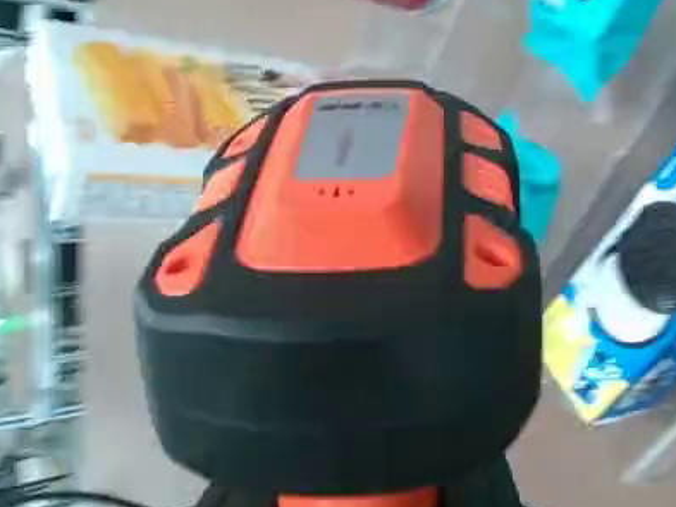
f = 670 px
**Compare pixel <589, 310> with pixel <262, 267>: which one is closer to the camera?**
pixel <262, 267>

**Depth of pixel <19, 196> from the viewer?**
approx. 217.2 cm

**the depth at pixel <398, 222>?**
approx. 8.6 cm

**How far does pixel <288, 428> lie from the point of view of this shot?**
approx. 7.8 cm

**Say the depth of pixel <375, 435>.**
approx. 7.8 cm

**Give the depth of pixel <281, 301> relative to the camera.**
approx. 7.8 cm

